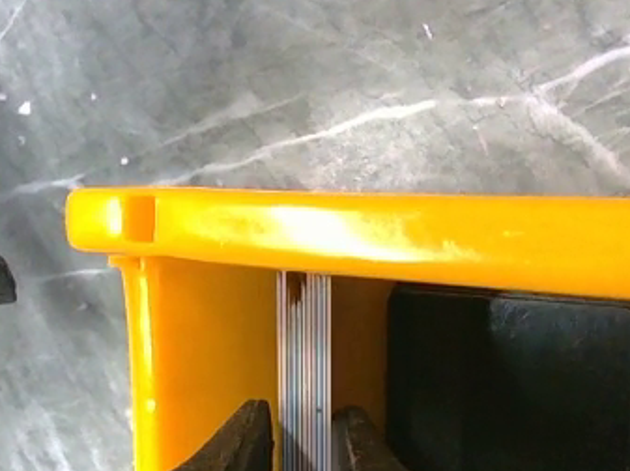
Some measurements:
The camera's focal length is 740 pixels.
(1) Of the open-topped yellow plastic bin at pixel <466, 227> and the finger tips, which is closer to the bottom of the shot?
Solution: the finger tips
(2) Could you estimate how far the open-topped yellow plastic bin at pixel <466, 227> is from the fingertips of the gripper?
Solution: 70 mm
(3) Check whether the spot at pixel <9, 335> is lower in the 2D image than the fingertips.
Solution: no
